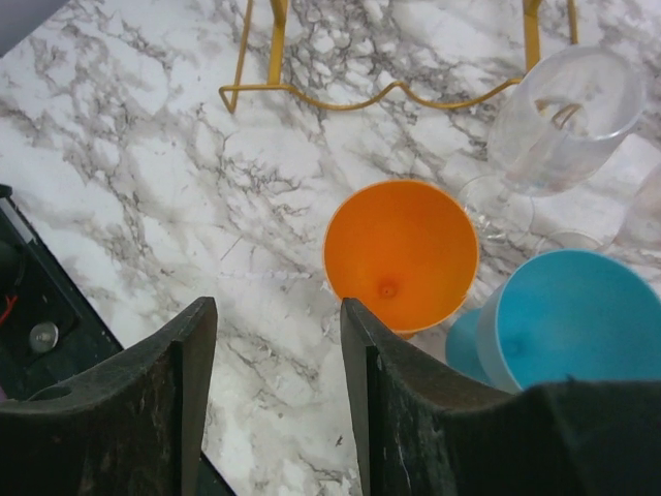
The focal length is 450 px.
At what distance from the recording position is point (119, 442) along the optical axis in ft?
0.213

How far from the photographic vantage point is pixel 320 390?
38.3 centimetres

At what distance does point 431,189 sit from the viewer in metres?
0.250

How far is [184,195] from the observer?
1.455 feet

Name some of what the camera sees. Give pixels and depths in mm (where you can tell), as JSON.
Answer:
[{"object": "bench", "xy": [165, 154], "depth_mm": 458}, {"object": "orange glass", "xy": [401, 253]}, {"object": "blue glass", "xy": [578, 320]}]

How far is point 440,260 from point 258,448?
0.226m

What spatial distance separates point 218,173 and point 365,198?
0.239 m

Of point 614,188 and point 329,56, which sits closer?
point 614,188

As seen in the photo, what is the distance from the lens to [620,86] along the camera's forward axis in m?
0.245

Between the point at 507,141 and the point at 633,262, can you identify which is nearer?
the point at 507,141

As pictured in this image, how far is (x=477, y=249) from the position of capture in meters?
0.237

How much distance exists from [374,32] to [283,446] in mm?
419

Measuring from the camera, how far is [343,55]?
0.476 meters

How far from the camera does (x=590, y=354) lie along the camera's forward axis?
10.60 inches

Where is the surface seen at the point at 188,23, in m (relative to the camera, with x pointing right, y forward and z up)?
(-0.164, 0.504, 0.259)

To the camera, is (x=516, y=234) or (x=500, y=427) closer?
(x=500, y=427)

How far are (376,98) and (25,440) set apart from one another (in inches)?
17.40

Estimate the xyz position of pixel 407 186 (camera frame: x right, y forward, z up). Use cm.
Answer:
(4.2, 25.3, 3.4)
